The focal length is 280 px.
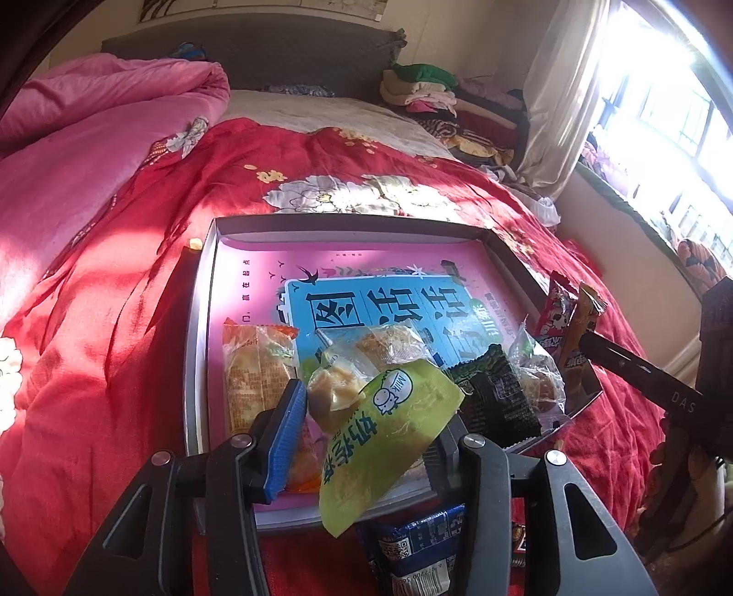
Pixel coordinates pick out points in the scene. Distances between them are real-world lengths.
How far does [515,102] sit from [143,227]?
2092 millimetres

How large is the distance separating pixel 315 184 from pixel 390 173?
0.179 meters

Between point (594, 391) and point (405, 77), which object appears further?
point (405, 77)

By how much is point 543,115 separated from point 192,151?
1.920 meters

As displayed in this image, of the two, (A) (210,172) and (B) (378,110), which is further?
(B) (378,110)

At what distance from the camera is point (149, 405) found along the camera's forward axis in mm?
124

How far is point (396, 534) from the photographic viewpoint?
0.097 m

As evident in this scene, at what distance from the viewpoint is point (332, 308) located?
0.210m

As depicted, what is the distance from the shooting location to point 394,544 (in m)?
0.094

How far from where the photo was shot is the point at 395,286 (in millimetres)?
240

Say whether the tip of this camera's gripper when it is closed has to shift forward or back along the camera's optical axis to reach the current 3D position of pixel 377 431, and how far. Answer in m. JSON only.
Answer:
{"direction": "back", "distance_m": 0.047}

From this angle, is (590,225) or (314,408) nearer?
(314,408)

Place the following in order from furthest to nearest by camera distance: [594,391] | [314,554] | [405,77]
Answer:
[405,77]
[594,391]
[314,554]

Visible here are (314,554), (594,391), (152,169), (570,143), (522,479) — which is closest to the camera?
(522,479)

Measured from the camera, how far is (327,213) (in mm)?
244

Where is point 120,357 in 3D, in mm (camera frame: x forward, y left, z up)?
(139, 164, -29)

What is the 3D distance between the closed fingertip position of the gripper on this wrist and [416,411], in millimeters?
55

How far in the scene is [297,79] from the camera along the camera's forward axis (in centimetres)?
130.0

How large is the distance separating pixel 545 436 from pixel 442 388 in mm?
127

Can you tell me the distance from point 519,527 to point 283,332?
0.198 m

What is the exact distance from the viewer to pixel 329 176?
371 millimetres

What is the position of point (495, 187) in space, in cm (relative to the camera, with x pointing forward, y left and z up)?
(54.7, -30.6, 29.0)

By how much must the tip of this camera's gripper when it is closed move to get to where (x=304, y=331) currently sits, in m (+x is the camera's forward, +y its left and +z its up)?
(0.061, 0.038, 0.023)

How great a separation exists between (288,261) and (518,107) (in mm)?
2028

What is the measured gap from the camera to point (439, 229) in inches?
11.34

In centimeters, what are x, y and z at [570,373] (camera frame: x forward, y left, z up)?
(17.9, -16.9, -4.7)

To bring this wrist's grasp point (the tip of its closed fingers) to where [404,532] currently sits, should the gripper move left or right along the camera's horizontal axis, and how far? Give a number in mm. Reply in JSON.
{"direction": "right", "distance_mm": 19}
